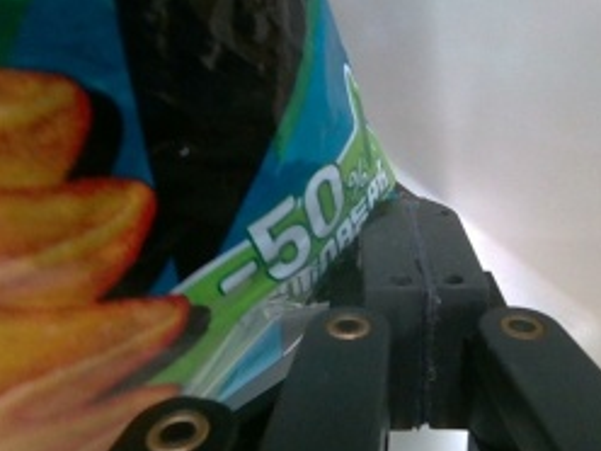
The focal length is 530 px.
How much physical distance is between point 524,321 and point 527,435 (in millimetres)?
18

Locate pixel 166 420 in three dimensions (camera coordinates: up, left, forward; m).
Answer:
(-0.021, 0.015, 0.060)

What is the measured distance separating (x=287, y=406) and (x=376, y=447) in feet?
0.04

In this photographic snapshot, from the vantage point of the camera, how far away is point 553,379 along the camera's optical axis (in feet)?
0.20

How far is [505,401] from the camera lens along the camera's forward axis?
64 millimetres

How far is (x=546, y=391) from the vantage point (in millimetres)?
59

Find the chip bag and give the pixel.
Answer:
(83,161)

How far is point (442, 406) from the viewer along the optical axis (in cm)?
8.3

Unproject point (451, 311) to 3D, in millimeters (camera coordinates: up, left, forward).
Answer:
(-13, -23, 79)

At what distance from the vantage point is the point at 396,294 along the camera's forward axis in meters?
0.08

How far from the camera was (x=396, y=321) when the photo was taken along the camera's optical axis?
3.17 inches

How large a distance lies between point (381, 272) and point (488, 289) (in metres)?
0.02

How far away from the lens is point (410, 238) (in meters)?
0.10

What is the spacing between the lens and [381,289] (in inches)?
3.15
